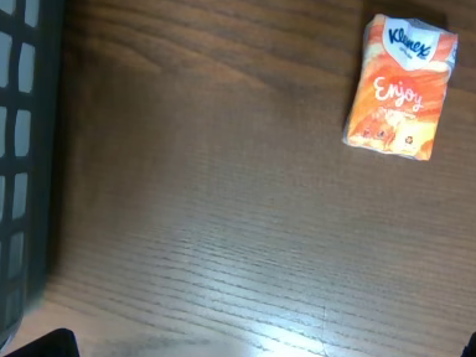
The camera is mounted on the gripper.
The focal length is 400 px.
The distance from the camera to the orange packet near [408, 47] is 227mm.
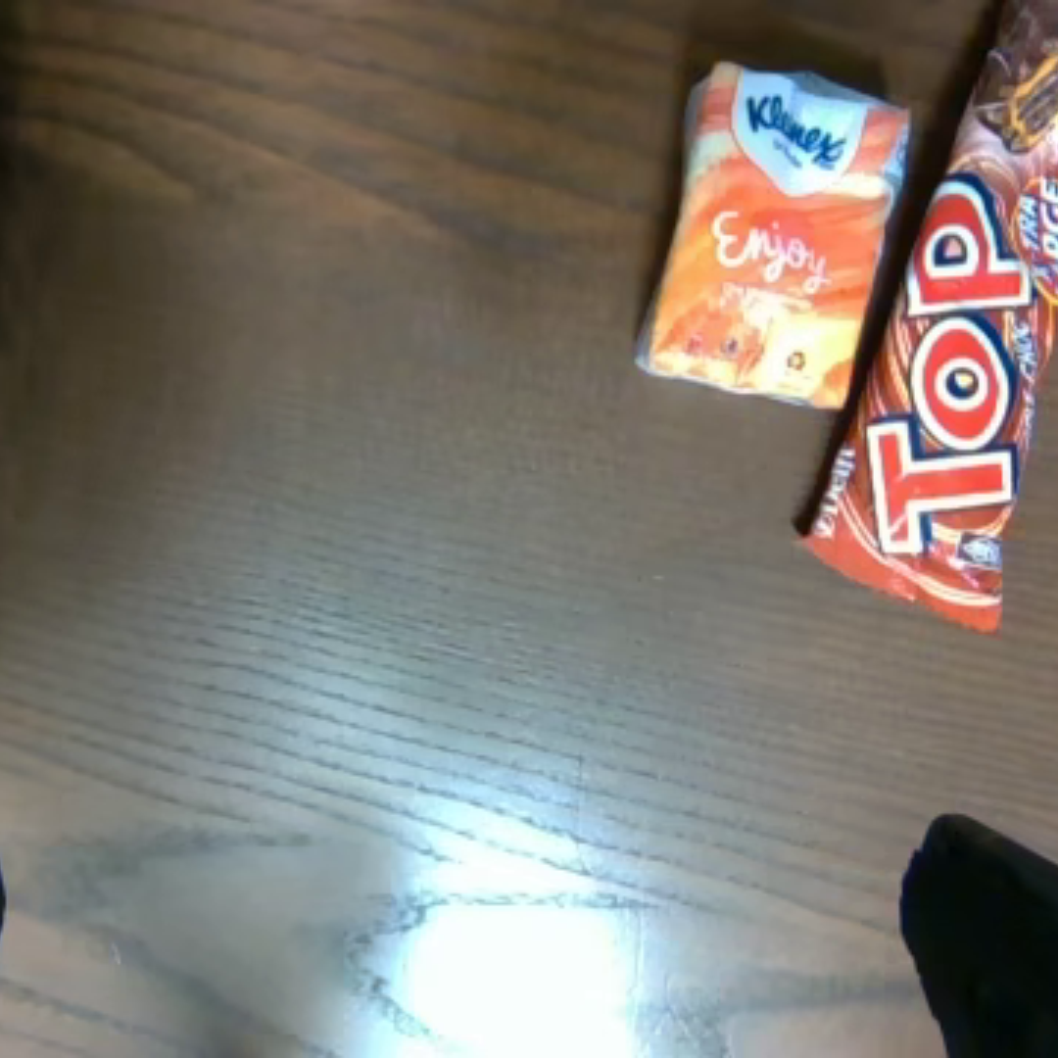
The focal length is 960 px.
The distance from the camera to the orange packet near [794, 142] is 223mm.
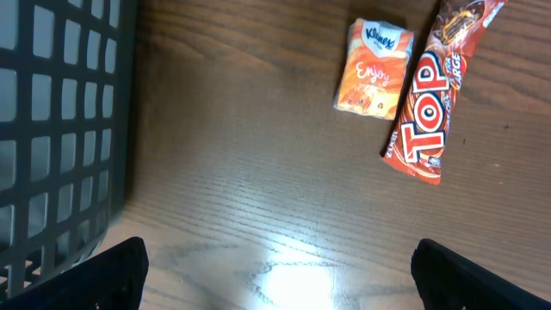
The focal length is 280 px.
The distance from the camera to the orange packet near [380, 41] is 224mm.
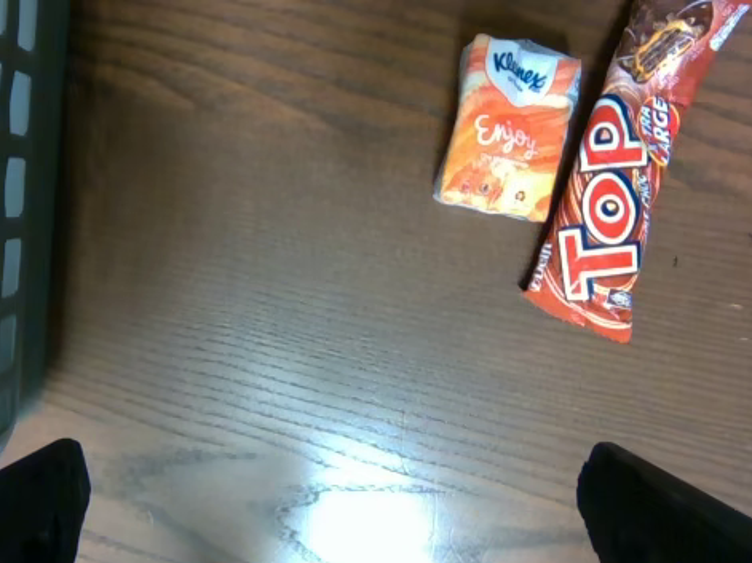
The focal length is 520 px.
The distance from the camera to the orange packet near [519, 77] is 226mm.
